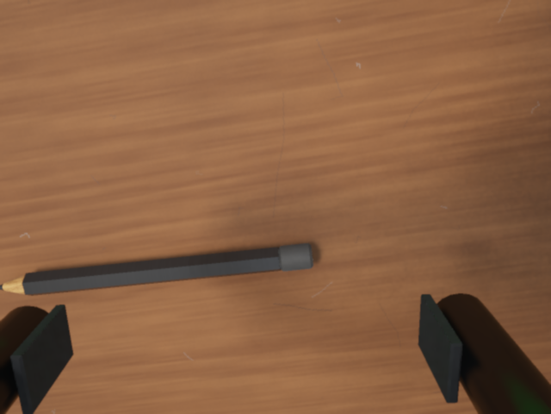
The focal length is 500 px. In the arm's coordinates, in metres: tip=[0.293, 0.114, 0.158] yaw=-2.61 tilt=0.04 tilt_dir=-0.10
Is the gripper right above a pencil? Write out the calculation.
Pencil: pixel (164, 270)
Going straight down, the gripper lands at: (264, 223)
Error right in the picture ~ -0.041 m
Error up in the picture ~ -0.016 m
Picture right, in the arm's axes = (cos(yaw), sin(yaw)) = (cos(-2.61), sin(-2.61)) = (-0.862, -0.507)
Picture up, in the arm's axes = (-sin(yaw), cos(yaw)) = (0.507, -0.862)
Move = error right * picture right + error up * picture up = -0.041 * (-0.862, -0.507) + (-0.016) * (0.507, -0.862) = (0.027, 0.035) m
Goal = tip + move = (0.293, 0.114) + (0.027, 0.035) = (0.320, 0.149) m
Length of the move = sqrt(0.027**2 + 0.035**2) = 0.044 m
Lined up (within 0.02 m)? 0.044 >= 0.02, so no
